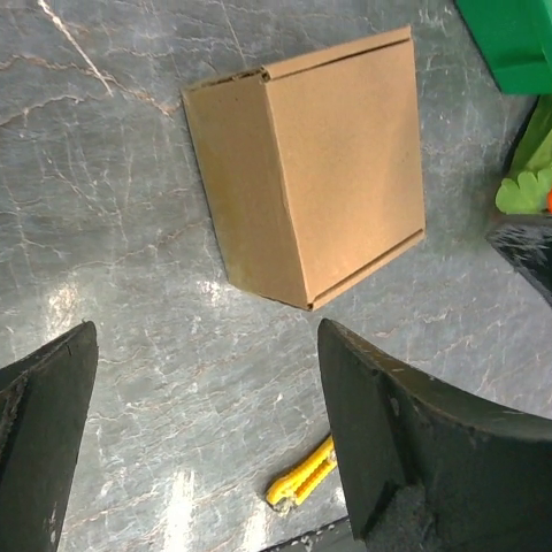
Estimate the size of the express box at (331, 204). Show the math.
True span ≈ 11.3 cm
Edge pixels: (294, 57), (352, 286)
Apparent span = √((352 − 294)² + (286 − 57)²) = 236 px
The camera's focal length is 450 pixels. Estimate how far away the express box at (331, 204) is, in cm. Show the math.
Distance = focal length × true span / apparent span = 450 × 11.3 / 236 = 21.5 cm
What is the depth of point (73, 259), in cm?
21.1
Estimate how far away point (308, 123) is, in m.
0.19
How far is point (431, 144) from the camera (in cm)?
35.0
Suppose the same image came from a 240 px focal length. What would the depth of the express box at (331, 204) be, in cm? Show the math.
Distance = focal length × true span / apparent span = 240 × 11.3 / 236 = 11.5 cm
